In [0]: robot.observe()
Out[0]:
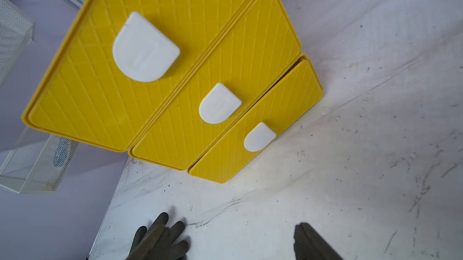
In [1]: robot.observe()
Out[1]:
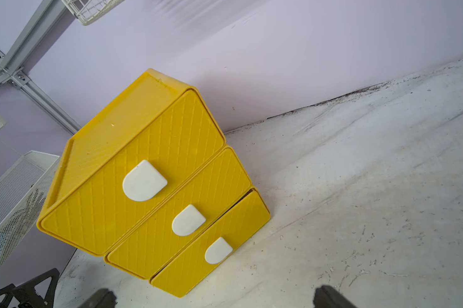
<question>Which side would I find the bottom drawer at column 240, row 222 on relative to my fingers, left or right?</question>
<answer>Right for the bottom drawer at column 240, row 222.</answer>
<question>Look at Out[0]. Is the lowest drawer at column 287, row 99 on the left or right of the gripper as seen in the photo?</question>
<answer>From what I can see, right.</answer>
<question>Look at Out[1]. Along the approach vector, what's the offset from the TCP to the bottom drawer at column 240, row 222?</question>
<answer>That'd be 7.0 inches.</answer>
